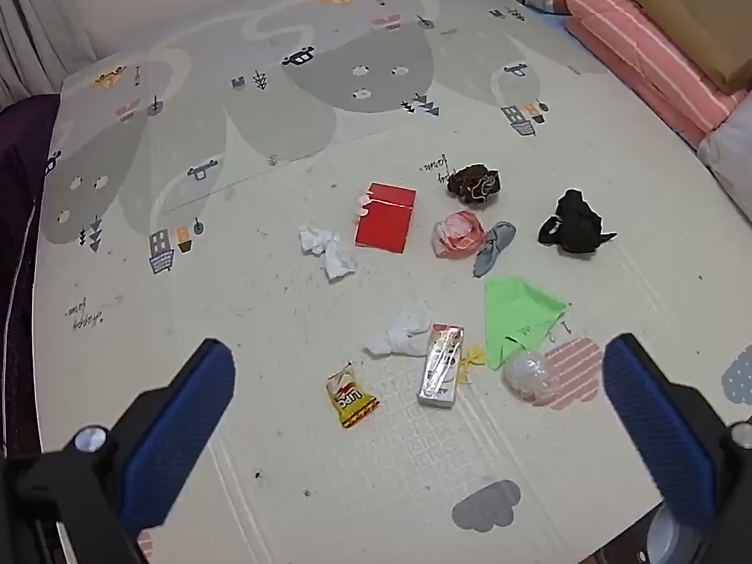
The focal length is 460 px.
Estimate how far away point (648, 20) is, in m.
1.028
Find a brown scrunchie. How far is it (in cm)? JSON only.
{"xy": [475, 183], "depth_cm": 84.7}
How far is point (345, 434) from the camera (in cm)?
62.7
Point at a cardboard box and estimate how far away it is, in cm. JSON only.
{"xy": [709, 15], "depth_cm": 86.7}
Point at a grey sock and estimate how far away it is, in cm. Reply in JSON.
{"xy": [494, 248], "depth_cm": 80.5}
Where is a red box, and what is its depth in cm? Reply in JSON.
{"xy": [386, 216], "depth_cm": 81.8}
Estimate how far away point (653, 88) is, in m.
1.050
